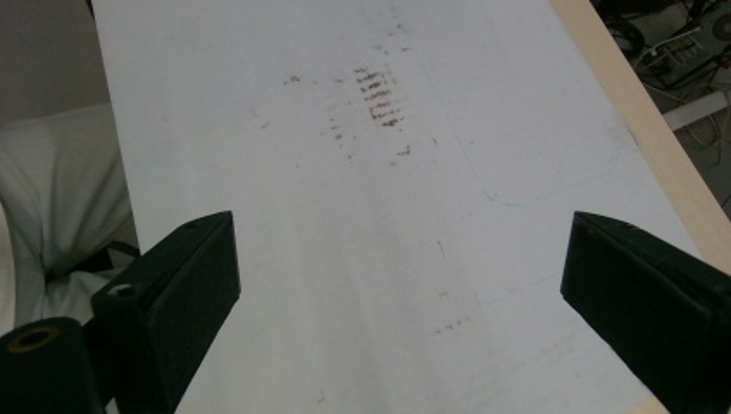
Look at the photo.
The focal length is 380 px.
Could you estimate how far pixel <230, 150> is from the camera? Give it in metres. Roughly 0.335 m
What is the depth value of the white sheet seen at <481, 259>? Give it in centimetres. Roughly 34.0 cm
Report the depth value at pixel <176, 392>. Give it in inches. Roughly 2.7 in
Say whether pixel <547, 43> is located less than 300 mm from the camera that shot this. Nope
